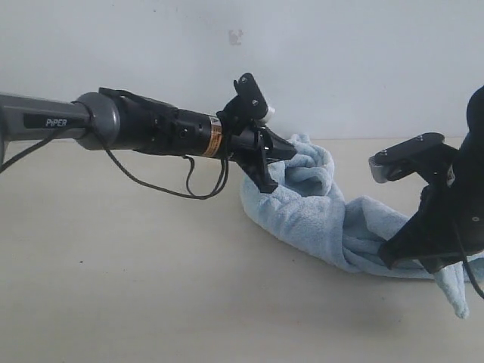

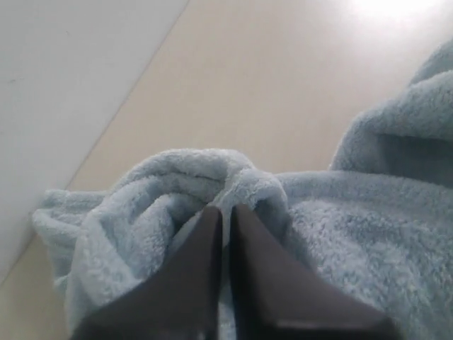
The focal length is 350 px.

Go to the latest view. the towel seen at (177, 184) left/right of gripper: Left.
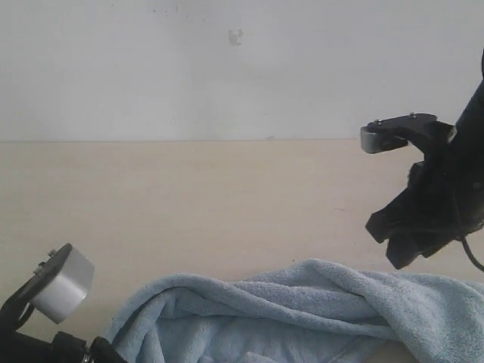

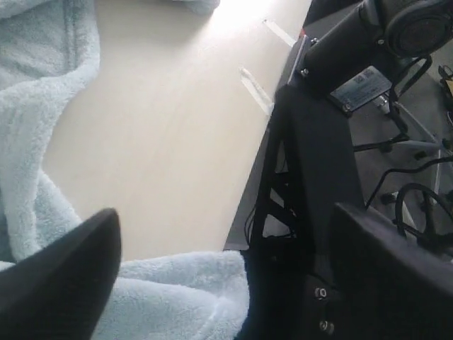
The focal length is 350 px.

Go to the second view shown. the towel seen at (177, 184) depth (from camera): 19.8cm.
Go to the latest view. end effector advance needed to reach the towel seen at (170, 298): 8.1cm.
